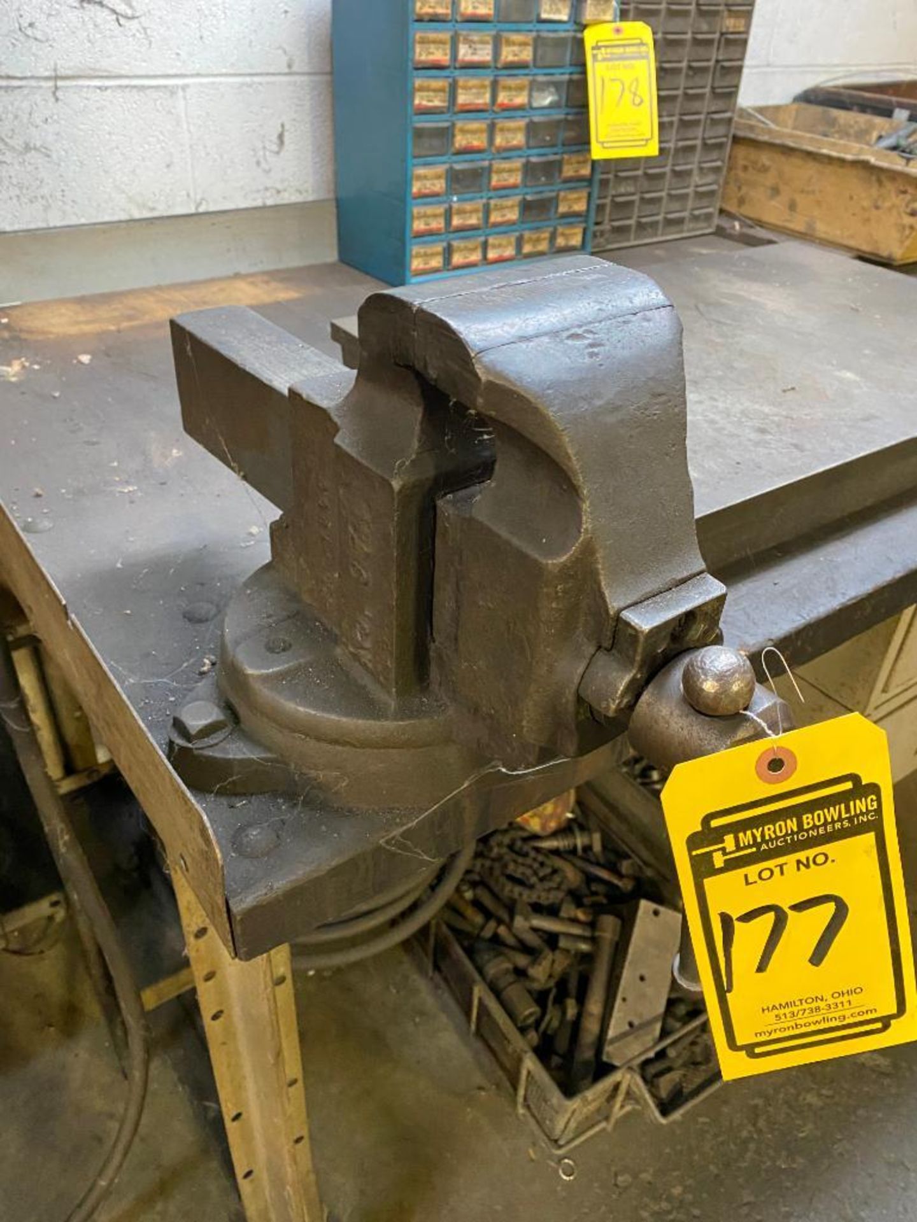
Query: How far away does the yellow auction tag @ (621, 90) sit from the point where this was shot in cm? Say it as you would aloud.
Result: One hundred forty-four centimetres
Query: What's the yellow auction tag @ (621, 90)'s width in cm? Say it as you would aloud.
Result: Seven centimetres
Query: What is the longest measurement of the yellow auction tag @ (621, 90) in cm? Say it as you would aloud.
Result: Fifteen centimetres
